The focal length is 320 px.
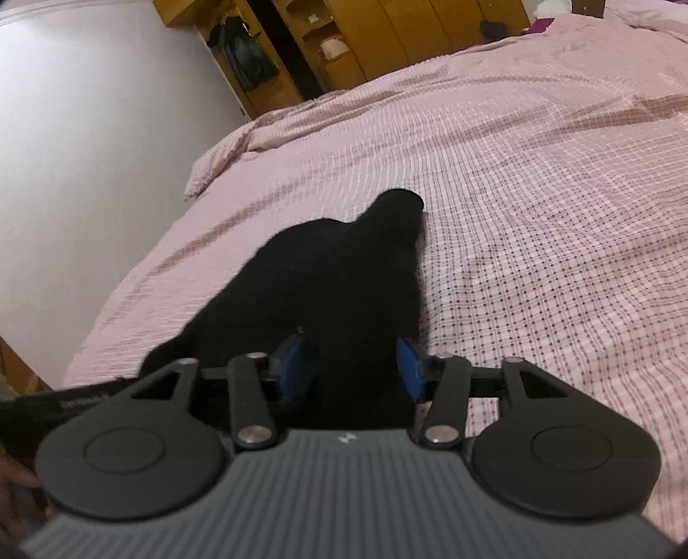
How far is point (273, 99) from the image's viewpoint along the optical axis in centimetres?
296.6

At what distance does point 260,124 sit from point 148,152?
1468mm

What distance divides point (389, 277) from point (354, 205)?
0.215 metres

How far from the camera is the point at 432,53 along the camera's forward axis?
7.322 ft

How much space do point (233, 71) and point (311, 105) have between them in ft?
7.961

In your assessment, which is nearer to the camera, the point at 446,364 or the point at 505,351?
the point at 446,364

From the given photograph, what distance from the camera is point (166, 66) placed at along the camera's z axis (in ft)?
7.239

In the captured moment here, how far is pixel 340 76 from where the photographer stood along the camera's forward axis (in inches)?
103.05

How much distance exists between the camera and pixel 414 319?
20.1 cm

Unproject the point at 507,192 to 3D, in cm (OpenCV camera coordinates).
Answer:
(16.1, -8.0, 29.2)

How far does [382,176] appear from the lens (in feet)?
1.472

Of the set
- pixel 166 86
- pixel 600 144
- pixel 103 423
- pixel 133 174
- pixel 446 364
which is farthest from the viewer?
pixel 166 86

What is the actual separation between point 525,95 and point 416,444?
24.06 inches

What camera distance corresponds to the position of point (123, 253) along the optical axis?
167.8cm

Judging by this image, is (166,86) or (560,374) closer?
(560,374)

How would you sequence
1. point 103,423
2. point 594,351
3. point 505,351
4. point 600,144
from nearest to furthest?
point 103,423 → point 594,351 → point 505,351 → point 600,144

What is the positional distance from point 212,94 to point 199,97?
23.3 cm

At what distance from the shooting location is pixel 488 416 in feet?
0.493

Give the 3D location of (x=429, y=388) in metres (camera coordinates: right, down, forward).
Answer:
(0.026, 0.038, 0.096)

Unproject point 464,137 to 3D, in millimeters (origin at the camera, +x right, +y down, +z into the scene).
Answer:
(170, -196, 421)

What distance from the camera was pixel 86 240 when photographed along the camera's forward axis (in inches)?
56.26

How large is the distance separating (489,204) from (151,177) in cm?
242.4

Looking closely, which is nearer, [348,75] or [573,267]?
[573,267]
